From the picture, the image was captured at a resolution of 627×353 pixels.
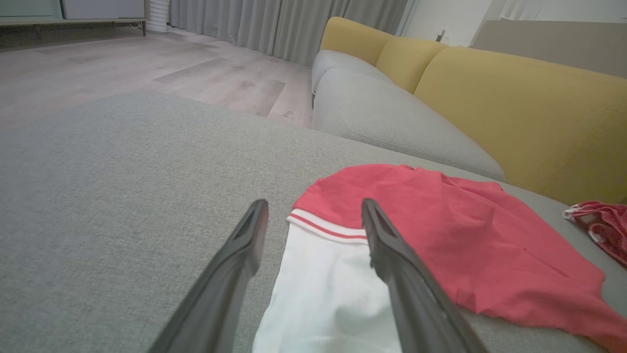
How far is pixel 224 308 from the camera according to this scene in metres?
0.06

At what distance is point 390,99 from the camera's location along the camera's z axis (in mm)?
945

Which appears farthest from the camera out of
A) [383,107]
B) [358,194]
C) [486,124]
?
[486,124]

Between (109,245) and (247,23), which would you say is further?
(247,23)

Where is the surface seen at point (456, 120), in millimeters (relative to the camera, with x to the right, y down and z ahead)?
(645, -297, 1061)

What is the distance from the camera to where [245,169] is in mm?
264

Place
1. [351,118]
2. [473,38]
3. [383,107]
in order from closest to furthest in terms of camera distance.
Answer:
[351,118], [383,107], [473,38]

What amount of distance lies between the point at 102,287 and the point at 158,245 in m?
0.04

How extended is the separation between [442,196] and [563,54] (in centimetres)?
133.7

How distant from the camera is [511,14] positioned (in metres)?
1.43

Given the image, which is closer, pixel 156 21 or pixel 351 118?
pixel 351 118

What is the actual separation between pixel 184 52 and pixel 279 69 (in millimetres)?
963

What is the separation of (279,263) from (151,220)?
0.10m

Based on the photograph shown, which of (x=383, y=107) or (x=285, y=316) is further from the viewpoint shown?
(x=383, y=107)

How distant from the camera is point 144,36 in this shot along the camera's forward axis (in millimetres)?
2280

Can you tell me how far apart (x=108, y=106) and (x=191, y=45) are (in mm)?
2783

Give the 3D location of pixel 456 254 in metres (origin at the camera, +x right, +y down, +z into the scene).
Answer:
(0.120, 0.057, 0.198)

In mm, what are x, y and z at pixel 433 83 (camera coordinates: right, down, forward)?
(686, -595, 1350)

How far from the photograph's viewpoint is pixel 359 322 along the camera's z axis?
0.496 feet

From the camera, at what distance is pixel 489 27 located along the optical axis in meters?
1.44

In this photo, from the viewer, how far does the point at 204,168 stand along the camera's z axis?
24.7 centimetres

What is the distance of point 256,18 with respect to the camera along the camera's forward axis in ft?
10.24

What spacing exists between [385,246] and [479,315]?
18.4cm
